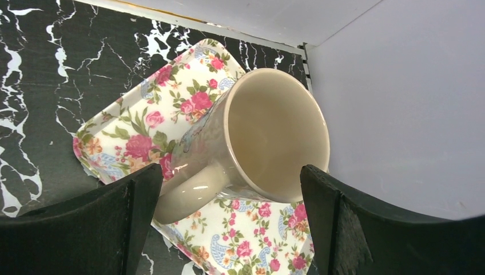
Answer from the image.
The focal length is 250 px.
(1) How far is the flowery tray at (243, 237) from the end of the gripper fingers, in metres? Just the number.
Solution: 0.168
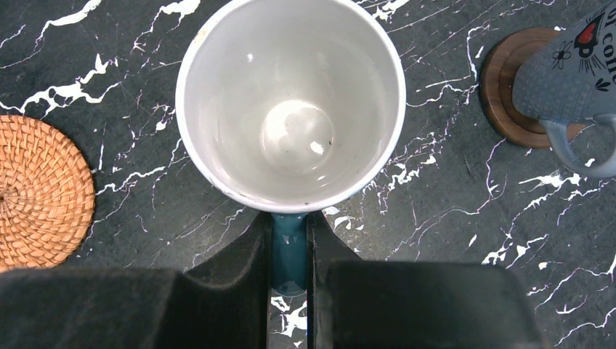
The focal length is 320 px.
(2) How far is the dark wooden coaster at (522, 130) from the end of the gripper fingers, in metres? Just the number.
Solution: 0.190
